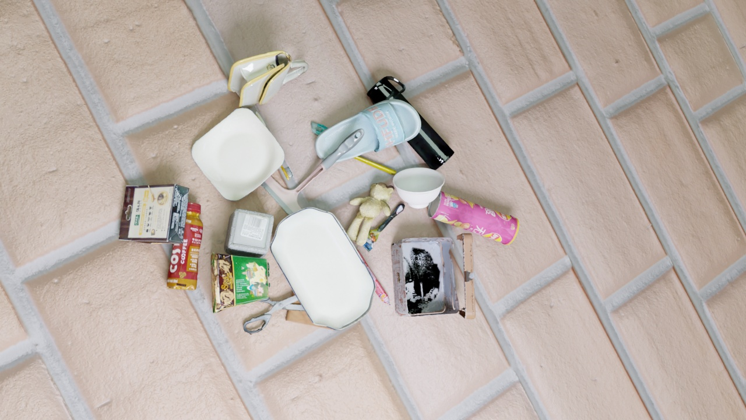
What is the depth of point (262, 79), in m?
1.10
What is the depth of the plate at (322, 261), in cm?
113.5
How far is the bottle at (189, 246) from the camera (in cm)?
108.1
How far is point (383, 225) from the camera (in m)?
1.22
